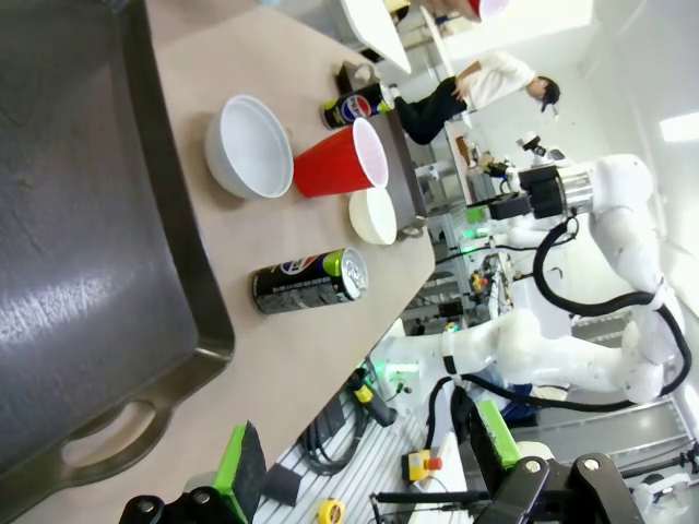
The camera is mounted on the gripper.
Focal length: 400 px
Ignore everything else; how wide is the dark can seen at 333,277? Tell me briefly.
Looks like 2.0 inches.

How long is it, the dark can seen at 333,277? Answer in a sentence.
My estimate is 5.0 inches.

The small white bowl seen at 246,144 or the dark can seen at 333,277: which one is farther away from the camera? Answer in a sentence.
The small white bowl lies farther out.

